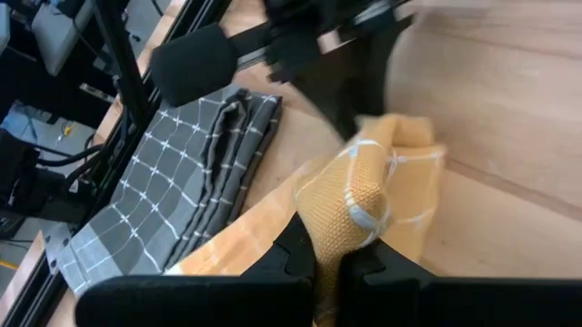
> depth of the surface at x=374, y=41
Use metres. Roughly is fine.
0.17
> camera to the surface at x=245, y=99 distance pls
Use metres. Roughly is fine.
0.25
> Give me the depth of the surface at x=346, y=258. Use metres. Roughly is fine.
0.07
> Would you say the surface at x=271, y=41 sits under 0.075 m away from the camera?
no
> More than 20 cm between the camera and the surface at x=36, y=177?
yes
